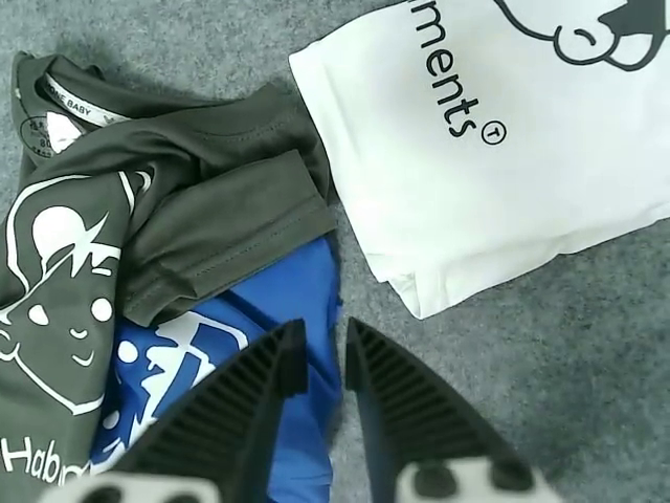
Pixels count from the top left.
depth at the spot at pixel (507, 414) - 10.2 in
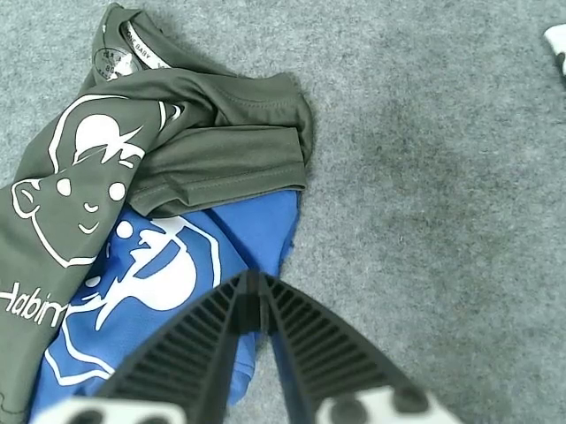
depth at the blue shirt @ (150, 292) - 8.5 in
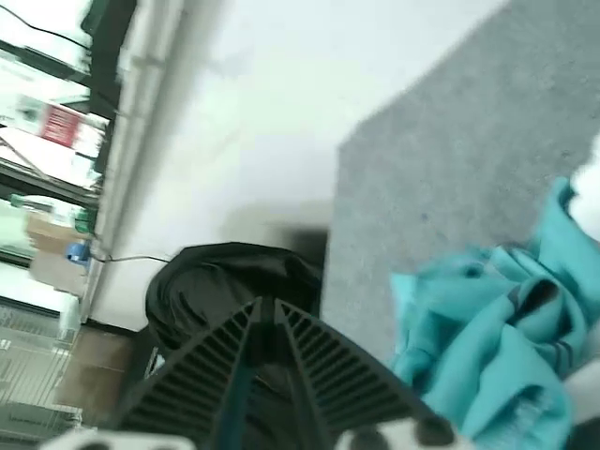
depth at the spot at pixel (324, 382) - 3.6 in
